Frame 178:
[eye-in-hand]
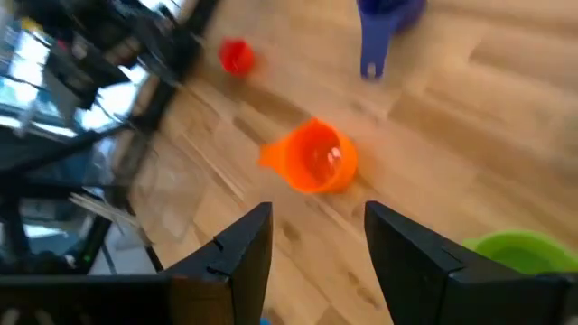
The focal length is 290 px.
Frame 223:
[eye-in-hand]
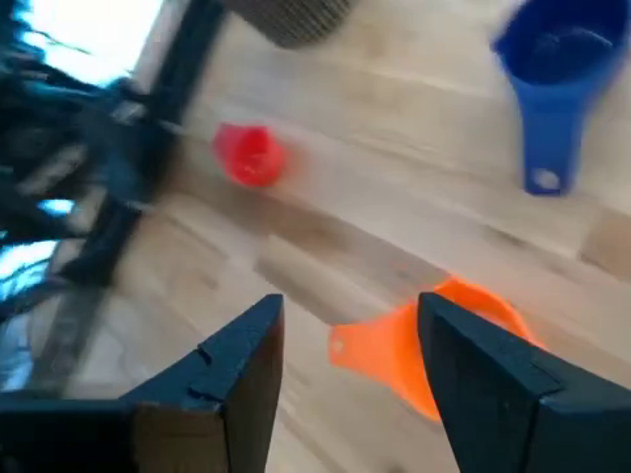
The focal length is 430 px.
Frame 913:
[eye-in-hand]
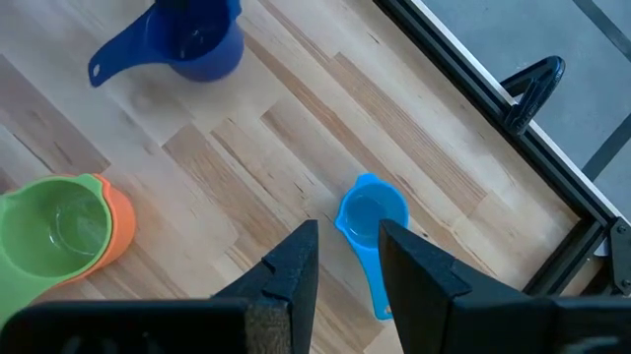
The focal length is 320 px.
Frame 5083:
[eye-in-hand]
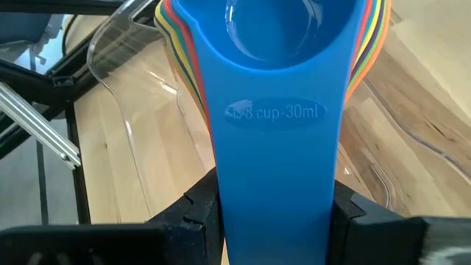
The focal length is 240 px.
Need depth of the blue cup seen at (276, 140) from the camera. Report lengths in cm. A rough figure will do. 7 cm
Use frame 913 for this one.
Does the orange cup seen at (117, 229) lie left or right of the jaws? left
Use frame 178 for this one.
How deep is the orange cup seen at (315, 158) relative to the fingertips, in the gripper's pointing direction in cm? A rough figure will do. 28 cm
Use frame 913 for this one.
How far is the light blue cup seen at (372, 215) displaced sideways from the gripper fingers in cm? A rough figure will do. 4 cm right
